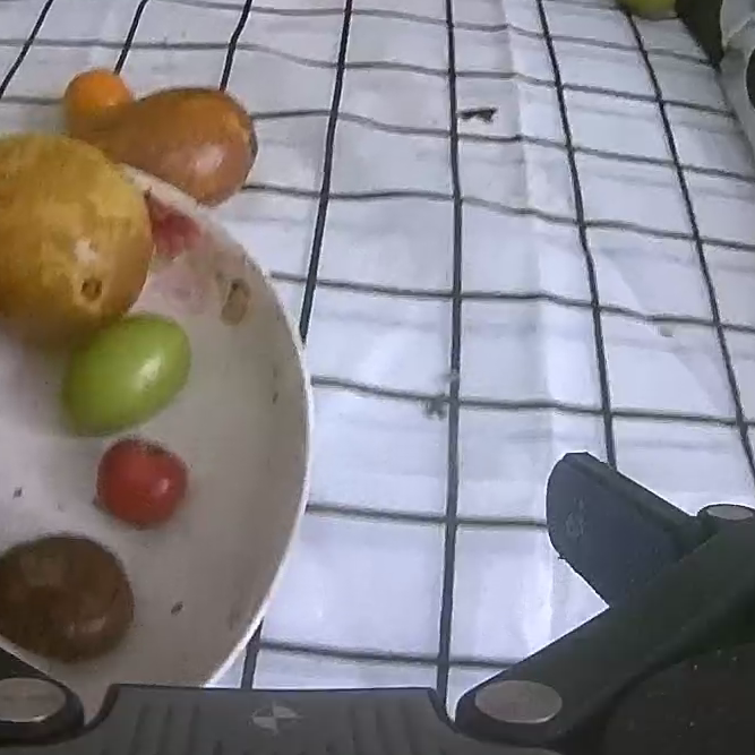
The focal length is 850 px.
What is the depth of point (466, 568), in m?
0.20
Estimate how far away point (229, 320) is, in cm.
23.3
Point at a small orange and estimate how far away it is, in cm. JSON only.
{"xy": [99, 92], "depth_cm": 30.1}
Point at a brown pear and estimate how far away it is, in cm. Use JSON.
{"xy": [185, 142], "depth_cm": 26.8}
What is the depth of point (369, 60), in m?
0.35
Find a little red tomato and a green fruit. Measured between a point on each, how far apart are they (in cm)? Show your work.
Little red tomato: pixel (142, 481), depth ~ 20.0 cm
Green fruit: pixel (126, 371), depth ~ 21.7 cm
Difference in the image plane ~ 2.6 cm
Depth difference = 21.7 - 20.0 = 1.7 cm
Straight-line distance = sqrt(difference in the image plane**2 + depth difference**2) = sqrt(2.6**2 + 1.7**2) = 3.1 cm
